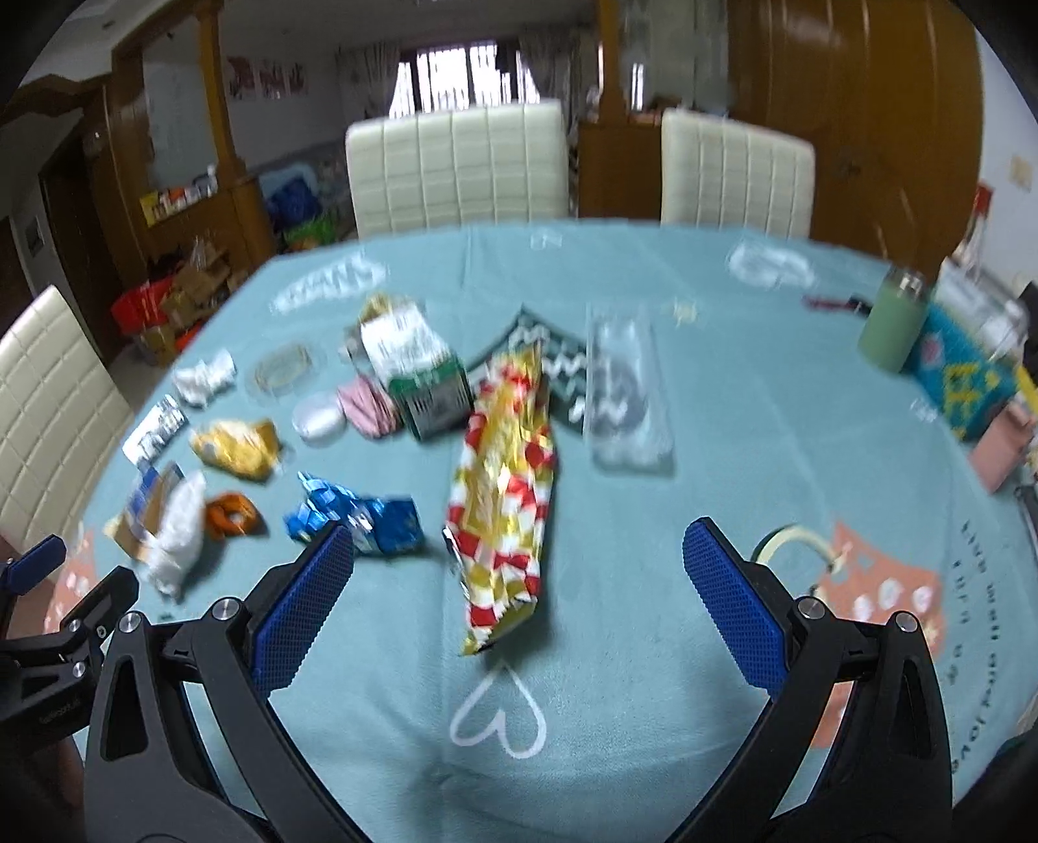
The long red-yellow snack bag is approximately two inches in width.
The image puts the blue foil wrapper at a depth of eight inches.
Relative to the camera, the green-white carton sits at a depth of ten inches.
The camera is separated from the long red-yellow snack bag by nine inches.
